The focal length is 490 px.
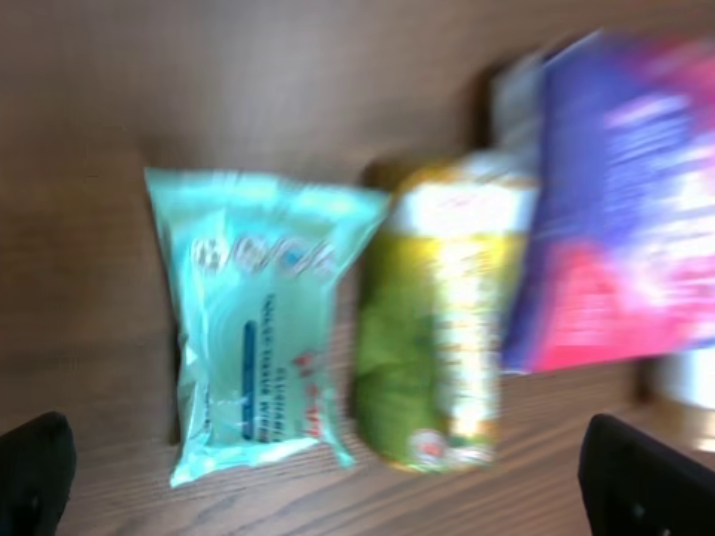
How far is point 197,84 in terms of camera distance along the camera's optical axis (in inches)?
6.86

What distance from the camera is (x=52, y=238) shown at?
0.172 m

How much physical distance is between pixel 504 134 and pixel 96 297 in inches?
6.94

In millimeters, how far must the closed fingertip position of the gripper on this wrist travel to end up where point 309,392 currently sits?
90

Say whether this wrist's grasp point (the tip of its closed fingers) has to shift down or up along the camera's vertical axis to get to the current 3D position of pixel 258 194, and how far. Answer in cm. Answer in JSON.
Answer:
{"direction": "up", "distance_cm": 6.0}

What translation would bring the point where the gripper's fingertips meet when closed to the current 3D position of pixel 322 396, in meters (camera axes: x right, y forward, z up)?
(-0.005, 0.090, -0.015)

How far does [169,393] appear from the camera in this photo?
20.3 centimetres

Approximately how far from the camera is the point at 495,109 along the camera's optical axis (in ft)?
0.686

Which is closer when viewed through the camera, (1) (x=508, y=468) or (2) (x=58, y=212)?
(2) (x=58, y=212)

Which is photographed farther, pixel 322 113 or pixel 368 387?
pixel 368 387

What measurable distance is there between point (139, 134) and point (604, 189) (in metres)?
0.168

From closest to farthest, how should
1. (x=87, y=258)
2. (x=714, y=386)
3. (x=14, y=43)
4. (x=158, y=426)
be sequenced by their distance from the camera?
(x=14, y=43), (x=87, y=258), (x=158, y=426), (x=714, y=386)

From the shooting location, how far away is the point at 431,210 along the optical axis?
17.3cm

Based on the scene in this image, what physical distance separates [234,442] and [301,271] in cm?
7.6

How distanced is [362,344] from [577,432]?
0.155m

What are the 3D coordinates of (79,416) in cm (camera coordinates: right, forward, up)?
(-11.7, 19.3, -6.2)

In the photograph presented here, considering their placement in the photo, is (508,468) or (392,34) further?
(508,468)

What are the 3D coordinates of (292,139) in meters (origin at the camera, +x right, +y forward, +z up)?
(-0.026, 0.191, 0.051)

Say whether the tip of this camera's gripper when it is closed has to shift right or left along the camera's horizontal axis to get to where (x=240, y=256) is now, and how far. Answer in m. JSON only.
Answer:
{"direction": "left", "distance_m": 0.034}

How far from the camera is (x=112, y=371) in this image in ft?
0.631

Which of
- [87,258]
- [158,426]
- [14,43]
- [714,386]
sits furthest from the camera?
[714,386]

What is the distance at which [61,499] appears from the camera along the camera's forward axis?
8.6 cm

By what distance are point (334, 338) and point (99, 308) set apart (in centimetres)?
10.0

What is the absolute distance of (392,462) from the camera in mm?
206

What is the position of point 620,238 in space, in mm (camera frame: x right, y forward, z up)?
(94, 181, 10)

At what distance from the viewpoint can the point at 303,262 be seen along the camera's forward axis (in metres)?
0.175

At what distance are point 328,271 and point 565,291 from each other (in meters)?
0.088
